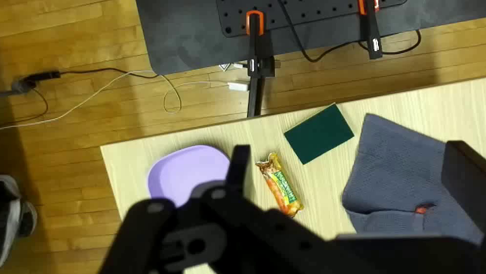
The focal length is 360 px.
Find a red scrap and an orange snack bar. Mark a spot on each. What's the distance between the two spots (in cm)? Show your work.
Red scrap: pixel (421, 209), depth ≈ 65.3 cm
Orange snack bar: pixel (280, 186), depth ≈ 66.2 cm
Gap in the image plane ≈ 26.2 cm
Depth gap = 66.2 - 65.3 = 0.9 cm
Straight-line distance = √(gap in the image plane² + depth gap²) = √(26.2² + 0.9²) = 26.2 cm
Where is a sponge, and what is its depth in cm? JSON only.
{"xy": [319, 134], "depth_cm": 64.3}
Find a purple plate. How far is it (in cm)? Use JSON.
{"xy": [187, 171], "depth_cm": 71.0}
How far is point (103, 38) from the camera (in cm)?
144.0
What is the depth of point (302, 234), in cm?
8.7
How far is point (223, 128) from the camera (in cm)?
68.4
